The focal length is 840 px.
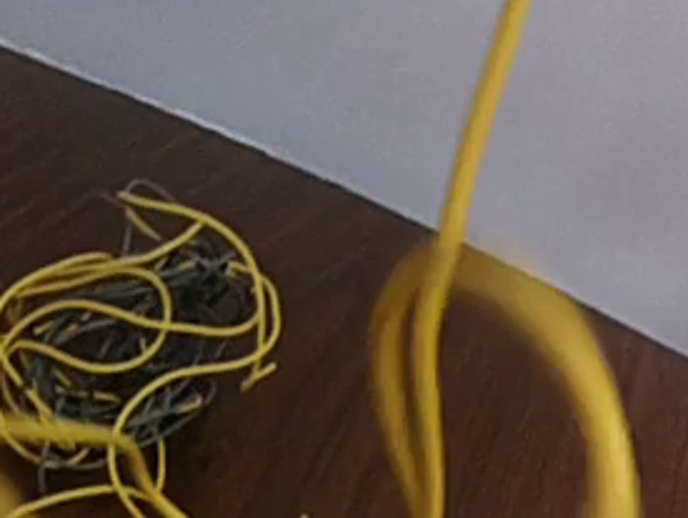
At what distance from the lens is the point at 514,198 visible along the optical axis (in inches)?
19.76

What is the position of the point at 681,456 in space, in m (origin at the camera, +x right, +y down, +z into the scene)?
(0.151, 0.085, 0.348)

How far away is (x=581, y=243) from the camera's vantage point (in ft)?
1.64

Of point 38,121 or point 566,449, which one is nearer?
point 566,449

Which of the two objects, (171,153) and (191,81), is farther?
(191,81)

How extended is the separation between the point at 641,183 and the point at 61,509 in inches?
14.79

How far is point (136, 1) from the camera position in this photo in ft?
1.77

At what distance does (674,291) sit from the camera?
490 millimetres

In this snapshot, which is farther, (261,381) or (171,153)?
(171,153)

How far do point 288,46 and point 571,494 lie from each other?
1.083 feet

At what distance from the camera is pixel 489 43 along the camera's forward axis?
1.553 ft

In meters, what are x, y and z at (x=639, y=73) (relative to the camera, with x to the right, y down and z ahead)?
(0.164, -0.108, 0.451)

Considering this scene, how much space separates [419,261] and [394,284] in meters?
0.03

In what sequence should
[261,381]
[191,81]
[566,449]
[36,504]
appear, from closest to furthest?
[36,504] < [261,381] < [566,449] < [191,81]

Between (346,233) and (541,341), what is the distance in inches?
4.34

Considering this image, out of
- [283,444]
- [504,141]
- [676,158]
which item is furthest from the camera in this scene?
[504,141]

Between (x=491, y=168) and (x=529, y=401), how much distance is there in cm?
19.2

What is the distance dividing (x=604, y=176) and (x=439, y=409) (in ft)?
0.75

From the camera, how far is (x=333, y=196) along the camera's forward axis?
0.46 m

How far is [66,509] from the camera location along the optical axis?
223 millimetres

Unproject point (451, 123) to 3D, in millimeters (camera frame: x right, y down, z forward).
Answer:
(64, -81, 499)

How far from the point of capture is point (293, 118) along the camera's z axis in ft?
1.74

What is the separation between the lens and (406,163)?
1.695 feet
